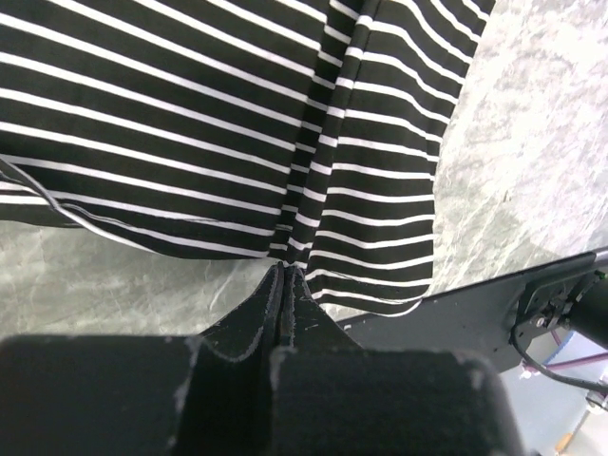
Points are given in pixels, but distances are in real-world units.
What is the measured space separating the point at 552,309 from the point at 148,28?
0.408 meters

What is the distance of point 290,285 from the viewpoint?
4.72 inches

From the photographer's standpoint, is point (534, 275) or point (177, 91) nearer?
point (177, 91)

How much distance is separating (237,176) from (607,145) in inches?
12.46

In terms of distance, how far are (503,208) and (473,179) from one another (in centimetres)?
5.0

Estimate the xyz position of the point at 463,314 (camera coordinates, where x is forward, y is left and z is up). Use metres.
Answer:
(0.303, -0.131, -0.069)

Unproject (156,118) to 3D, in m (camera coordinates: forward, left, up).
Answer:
(0.135, 0.053, 0.041)

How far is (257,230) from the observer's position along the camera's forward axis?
6.73 inches

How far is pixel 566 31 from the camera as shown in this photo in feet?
0.727

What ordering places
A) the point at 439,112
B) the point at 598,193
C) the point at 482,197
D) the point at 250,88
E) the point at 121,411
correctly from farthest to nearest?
the point at 598,193 → the point at 482,197 → the point at 439,112 → the point at 250,88 → the point at 121,411

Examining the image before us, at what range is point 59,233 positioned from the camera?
138 millimetres

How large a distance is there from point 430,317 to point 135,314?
0.209 meters

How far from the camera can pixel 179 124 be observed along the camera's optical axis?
139 millimetres

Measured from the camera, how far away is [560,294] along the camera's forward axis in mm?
358

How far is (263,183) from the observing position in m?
0.163

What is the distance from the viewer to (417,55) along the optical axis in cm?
16.4

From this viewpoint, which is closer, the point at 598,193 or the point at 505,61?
the point at 505,61

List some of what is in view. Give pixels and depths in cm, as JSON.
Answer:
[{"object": "striped cloth", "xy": [285, 142], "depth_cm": 16.0}]
